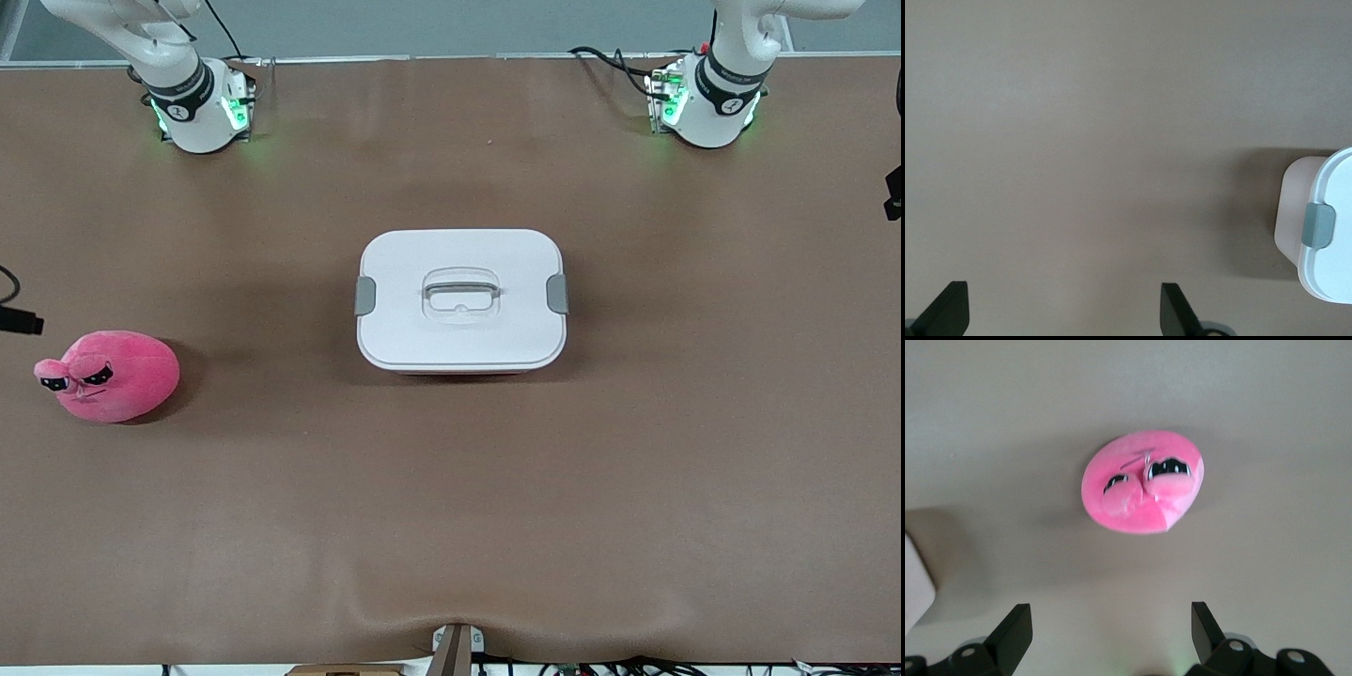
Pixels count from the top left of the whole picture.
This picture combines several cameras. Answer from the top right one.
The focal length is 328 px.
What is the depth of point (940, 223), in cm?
67.2
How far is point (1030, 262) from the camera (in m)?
0.676
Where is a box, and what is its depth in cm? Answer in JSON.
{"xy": [1322, 225], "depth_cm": 46.3}
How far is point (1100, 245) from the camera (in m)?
0.660
